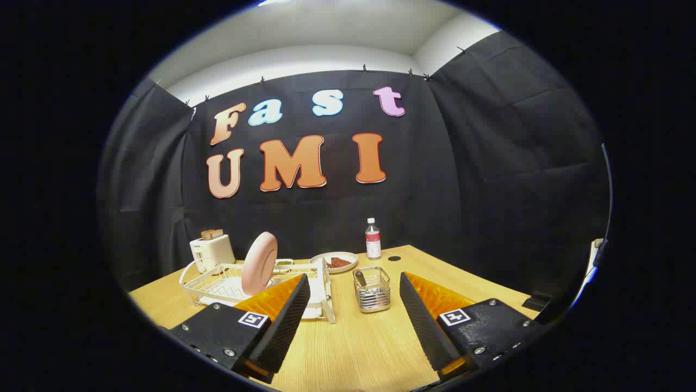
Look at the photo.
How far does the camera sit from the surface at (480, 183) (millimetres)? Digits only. 701
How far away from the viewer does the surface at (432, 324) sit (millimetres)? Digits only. 63
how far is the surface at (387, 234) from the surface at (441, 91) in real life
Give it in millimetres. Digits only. 1032
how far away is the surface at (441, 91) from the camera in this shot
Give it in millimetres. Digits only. 767
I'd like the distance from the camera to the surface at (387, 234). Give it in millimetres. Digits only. 869
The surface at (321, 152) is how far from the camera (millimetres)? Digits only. 841
